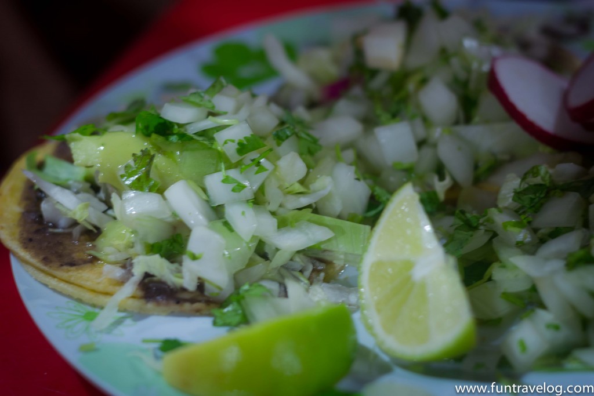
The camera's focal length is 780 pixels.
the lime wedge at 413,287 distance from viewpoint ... 179mm
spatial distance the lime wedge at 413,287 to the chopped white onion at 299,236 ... 37mm
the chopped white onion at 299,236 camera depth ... 203mm
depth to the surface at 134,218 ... 196mm
